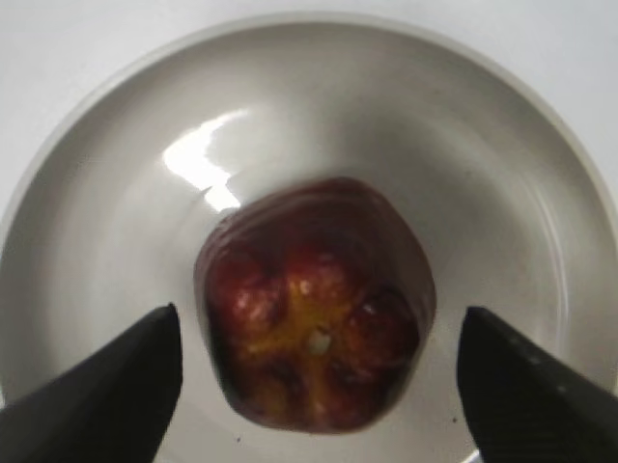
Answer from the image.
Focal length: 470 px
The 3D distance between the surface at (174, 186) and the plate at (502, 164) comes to 115 mm.
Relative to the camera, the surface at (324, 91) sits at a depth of 159 mm.
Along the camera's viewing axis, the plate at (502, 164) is 167 mm out.
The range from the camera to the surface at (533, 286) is 174 mm.
